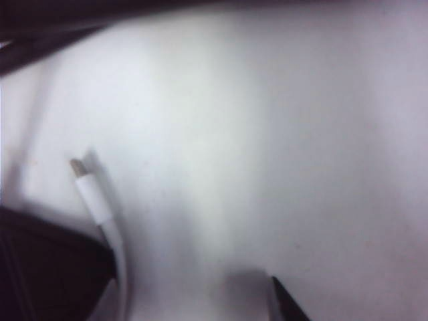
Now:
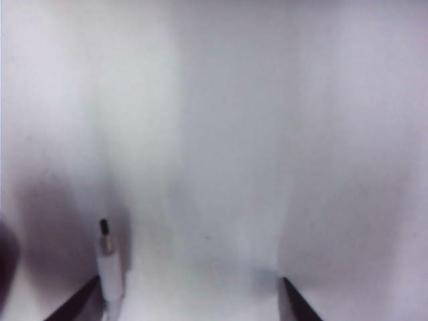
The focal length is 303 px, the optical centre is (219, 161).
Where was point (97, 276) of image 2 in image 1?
on the gripper
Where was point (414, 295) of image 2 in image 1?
out of view
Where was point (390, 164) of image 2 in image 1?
out of view
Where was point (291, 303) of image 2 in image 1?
on the gripper
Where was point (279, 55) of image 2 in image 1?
[374, 58]
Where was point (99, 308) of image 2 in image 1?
on the gripper
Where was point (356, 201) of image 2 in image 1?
out of view
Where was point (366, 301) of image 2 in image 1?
out of view
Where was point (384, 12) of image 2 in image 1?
out of view
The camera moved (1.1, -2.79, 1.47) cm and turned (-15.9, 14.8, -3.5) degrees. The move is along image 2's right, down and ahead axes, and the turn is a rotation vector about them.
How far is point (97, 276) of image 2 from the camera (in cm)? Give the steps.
Match in image 1: it moves with the camera, so can't triangulate
Estimated depth ≈ 9.3 cm
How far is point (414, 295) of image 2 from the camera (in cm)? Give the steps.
Match in image 1: out of view, so can't triangulate
Estimated depth ≈ 9.9 cm
